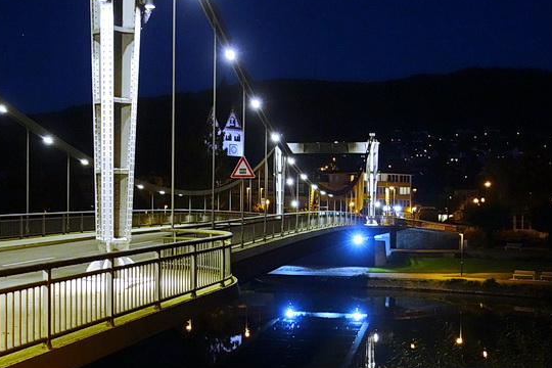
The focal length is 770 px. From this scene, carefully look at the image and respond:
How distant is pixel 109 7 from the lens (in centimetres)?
1165

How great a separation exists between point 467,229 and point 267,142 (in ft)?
122

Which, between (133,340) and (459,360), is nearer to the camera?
(133,340)

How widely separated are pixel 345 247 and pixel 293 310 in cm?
2095

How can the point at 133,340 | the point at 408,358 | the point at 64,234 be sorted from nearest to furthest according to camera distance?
the point at 133,340 → the point at 408,358 → the point at 64,234

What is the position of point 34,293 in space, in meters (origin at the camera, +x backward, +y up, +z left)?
(-7.08, -1.02, 2.25)

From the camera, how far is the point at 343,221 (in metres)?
48.5

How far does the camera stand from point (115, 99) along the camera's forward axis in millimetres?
11914

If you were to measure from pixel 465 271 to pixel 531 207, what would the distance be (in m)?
24.0

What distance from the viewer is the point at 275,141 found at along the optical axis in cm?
3775

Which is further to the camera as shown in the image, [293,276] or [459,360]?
[293,276]

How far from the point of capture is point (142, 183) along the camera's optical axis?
40.3 m

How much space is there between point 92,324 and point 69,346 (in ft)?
2.34

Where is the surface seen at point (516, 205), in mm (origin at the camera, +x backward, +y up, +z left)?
(-80788, -2318, -24714)

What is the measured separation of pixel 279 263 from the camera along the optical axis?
2350 cm

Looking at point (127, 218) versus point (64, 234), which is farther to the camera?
point (64, 234)

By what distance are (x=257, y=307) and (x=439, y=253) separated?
82.3 feet

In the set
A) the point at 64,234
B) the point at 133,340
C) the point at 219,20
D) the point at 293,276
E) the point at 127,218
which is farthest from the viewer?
the point at 293,276

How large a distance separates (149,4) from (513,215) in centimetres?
6437

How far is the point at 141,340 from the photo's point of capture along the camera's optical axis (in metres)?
9.32

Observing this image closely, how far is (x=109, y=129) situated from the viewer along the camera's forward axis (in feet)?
39.2

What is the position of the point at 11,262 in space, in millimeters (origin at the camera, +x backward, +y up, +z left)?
(-17212, -1766, 5981)

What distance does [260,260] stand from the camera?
67.7 feet
